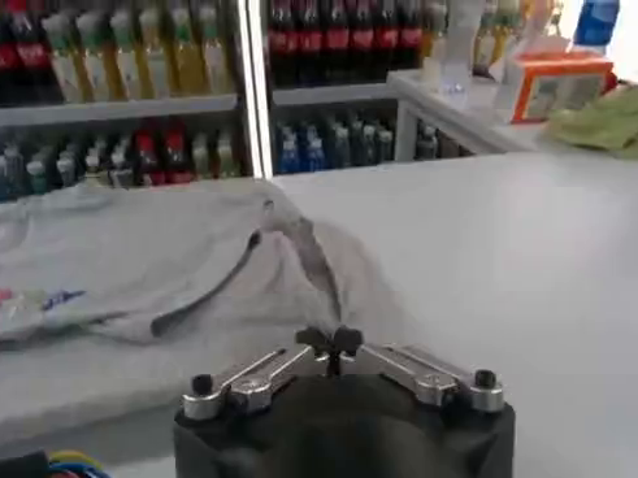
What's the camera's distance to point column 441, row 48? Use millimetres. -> 1205 mm
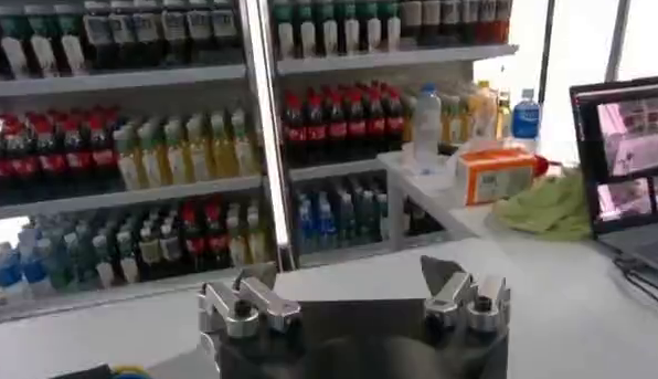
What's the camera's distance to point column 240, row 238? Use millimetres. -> 1301 mm
